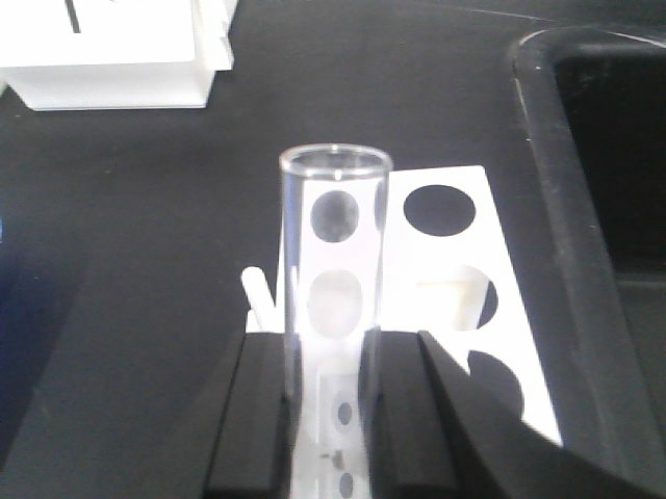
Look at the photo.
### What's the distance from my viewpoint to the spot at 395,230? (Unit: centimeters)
It's about 28.5 centimeters away.

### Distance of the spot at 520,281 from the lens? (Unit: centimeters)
26.2 centimeters from the camera.

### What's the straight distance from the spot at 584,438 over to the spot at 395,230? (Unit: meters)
My estimate is 0.131 meters.

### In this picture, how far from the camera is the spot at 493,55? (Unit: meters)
The camera is 0.372 meters from the spot at 493,55.

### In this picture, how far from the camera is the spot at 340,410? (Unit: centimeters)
10.6 centimeters.

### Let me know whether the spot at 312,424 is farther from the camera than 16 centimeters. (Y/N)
N

